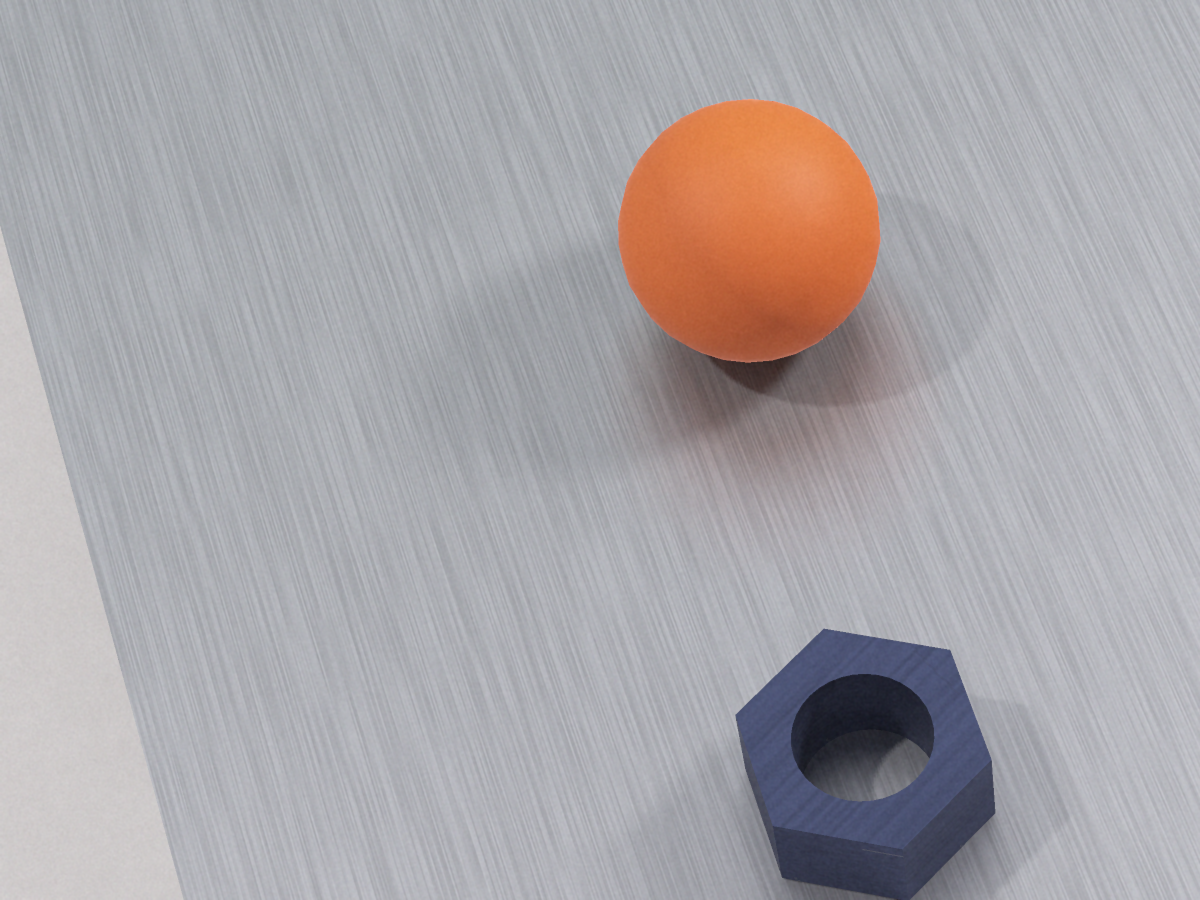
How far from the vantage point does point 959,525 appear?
597 mm

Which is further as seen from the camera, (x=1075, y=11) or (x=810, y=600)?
(x=1075, y=11)

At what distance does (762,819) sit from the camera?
57.4 centimetres

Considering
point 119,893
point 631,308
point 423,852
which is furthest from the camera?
point 119,893

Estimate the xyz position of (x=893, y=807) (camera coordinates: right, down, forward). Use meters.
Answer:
(0.041, 0.050, 0.555)

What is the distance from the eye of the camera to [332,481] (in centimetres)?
61.4

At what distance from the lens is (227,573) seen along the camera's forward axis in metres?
0.61

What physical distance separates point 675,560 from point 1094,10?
12.0cm

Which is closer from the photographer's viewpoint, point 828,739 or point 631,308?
point 828,739

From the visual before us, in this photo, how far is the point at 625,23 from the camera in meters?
0.66

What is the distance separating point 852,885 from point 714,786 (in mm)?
27

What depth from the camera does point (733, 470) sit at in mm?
607

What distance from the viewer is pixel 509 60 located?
0.65 metres

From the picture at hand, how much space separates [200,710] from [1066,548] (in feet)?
0.43

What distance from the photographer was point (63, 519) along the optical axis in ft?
2.85

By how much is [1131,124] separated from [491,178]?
0.10 meters

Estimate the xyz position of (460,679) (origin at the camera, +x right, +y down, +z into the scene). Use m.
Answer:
(-0.021, 0.034, 0.593)
